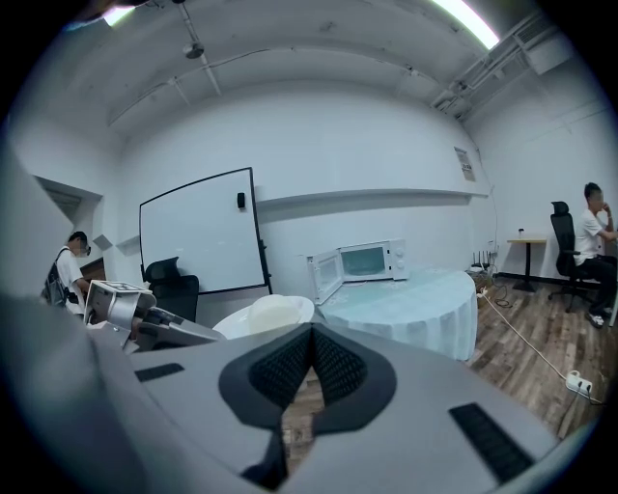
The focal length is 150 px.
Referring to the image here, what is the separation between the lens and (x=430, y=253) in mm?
1445

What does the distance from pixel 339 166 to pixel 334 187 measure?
0.733ft

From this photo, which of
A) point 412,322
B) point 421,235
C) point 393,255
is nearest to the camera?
point 412,322

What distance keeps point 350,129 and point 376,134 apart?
0.302 meters

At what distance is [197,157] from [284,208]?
1.038 metres

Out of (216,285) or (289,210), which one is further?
(289,210)

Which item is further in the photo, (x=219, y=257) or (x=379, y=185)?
(x=379, y=185)

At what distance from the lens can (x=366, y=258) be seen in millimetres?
1017

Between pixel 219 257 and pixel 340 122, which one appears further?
pixel 340 122

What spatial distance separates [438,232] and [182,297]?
2669 mm

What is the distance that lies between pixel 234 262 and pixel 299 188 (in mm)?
784

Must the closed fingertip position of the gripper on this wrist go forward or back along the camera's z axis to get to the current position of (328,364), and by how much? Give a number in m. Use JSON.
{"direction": "back", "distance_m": 0.025}

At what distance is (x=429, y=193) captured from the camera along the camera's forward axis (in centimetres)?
144.1

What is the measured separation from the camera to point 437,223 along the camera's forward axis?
4.838 ft

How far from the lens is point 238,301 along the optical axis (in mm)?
1183

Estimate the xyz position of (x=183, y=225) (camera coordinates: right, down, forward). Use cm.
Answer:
(-100.0, -18.3, 93.0)

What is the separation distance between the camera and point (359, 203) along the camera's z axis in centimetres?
137.6

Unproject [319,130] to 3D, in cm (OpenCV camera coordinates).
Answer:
(8.0, -115.0, 119.4)

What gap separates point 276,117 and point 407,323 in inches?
73.70

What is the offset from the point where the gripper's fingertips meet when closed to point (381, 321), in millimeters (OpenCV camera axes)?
(258, 207, 349)

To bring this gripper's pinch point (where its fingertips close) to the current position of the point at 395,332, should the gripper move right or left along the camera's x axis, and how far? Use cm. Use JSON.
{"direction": "right", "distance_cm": 29.5}

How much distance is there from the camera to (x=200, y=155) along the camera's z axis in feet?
3.545

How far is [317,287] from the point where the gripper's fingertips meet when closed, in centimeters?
60.4

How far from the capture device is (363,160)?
48.44 inches

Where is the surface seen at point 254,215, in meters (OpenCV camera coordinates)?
(-0.406, -0.237, 0.997)

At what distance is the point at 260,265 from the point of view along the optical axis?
39.26 inches

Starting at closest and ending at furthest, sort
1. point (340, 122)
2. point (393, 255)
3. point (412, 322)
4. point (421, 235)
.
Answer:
point (412, 322)
point (393, 255)
point (340, 122)
point (421, 235)
